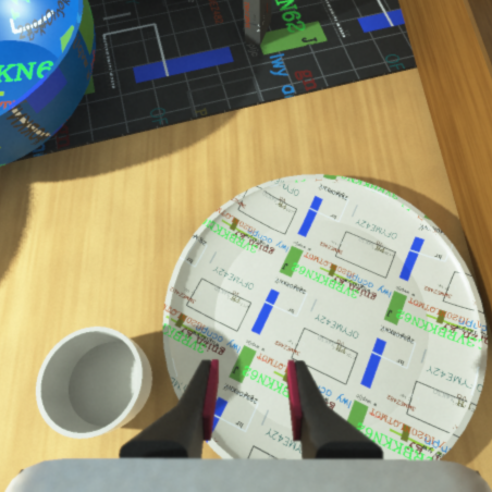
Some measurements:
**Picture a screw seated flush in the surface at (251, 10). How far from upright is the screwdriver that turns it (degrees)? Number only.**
90

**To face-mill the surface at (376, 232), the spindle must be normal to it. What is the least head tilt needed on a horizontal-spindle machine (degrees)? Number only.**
77

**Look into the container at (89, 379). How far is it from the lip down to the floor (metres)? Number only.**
0.022

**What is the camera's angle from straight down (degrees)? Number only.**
21

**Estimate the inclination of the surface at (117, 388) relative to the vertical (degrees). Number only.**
90

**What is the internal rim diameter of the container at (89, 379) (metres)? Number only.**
0.040

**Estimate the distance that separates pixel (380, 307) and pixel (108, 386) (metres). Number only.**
0.135

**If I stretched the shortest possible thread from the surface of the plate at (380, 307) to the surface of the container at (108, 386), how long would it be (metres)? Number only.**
0.008

